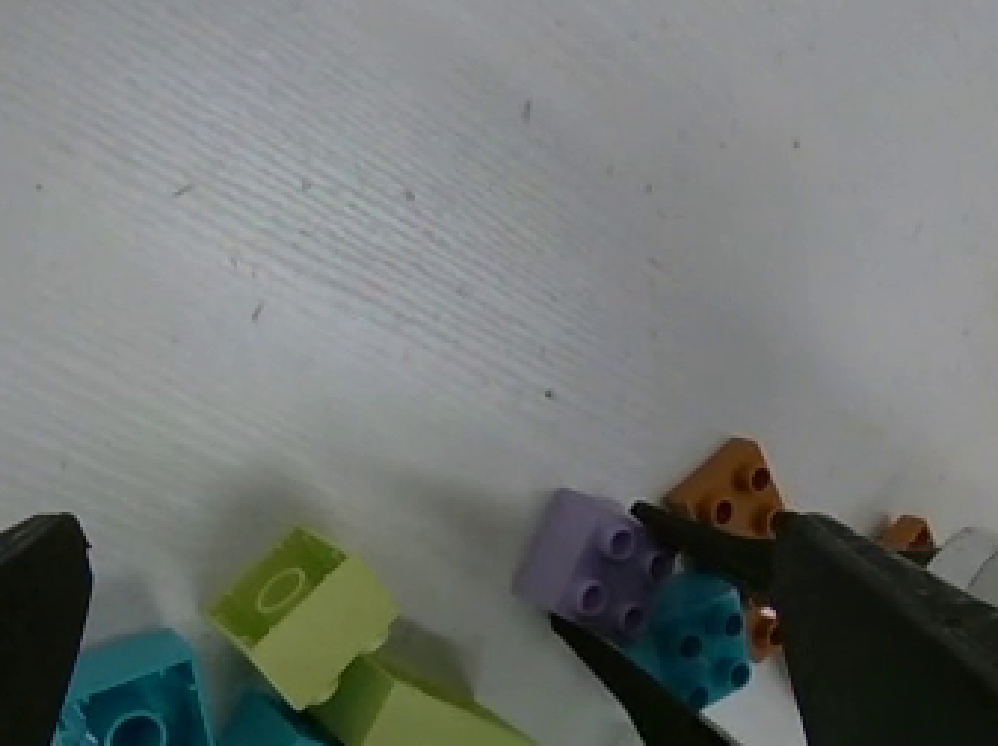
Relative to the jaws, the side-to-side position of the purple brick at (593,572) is 3.9 centimeters to the right.
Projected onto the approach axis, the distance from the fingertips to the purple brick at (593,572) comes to 7.7 centimeters.
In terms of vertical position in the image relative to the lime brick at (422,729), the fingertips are further up.
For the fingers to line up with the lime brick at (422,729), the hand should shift 0.4 centimeters to the left.
